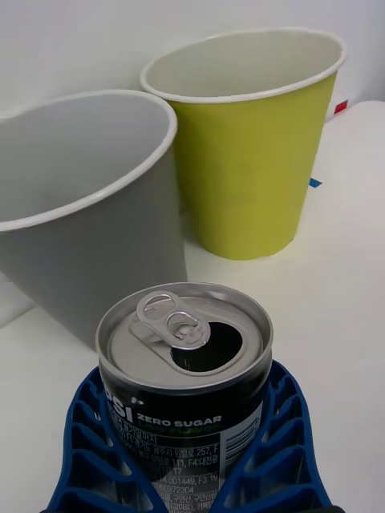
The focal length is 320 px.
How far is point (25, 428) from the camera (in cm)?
33.2
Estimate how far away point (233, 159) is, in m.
0.311
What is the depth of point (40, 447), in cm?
31.6
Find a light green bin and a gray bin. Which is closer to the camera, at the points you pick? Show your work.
Light green bin: at (253, 153), depth ≈ 30.6 cm
Gray bin: at (89, 241), depth ≈ 22.4 cm
Depths: 22.4 < 30.6
Closer to the camera: gray bin
